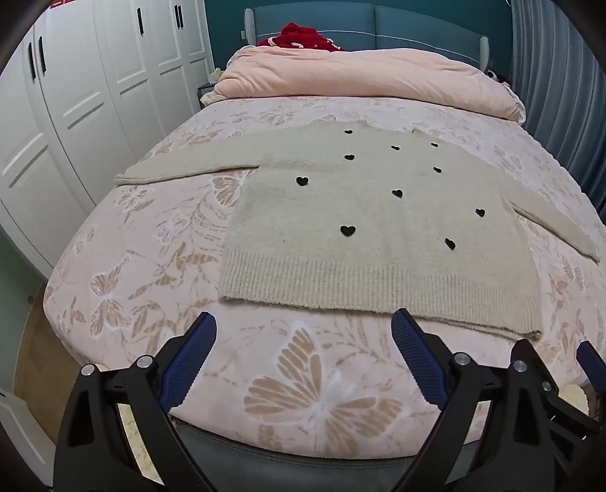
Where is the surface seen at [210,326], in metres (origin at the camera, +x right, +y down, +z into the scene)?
(-0.042, 0.037, 0.098)

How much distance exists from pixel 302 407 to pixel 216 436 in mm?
100

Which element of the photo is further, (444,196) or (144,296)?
(444,196)

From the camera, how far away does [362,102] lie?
0.750 metres

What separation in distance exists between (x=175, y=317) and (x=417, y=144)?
604 millimetres

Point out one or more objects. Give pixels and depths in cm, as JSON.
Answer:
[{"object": "beige knit sweater", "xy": [371, 223], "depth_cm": 30.9}, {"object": "pink butterfly-print cover", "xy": [303, 390], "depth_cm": 19.0}, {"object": "folded pink duvet", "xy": [363, 76], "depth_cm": 75.1}]

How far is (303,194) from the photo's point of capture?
1.166 ft

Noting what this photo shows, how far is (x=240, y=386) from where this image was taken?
19.3cm

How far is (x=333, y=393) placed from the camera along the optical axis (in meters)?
0.186

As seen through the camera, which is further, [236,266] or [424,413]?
[236,266]

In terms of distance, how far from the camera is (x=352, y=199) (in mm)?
344

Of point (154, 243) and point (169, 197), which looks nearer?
point (154, 243)

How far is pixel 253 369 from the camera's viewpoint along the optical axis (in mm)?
204

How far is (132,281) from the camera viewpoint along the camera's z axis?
0.271 m

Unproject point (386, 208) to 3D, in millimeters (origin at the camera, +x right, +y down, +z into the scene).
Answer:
(124, -56, 328)

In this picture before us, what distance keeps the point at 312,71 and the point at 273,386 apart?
1018 millimetres

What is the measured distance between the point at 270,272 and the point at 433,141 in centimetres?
55.0

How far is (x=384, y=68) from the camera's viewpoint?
2.489ft
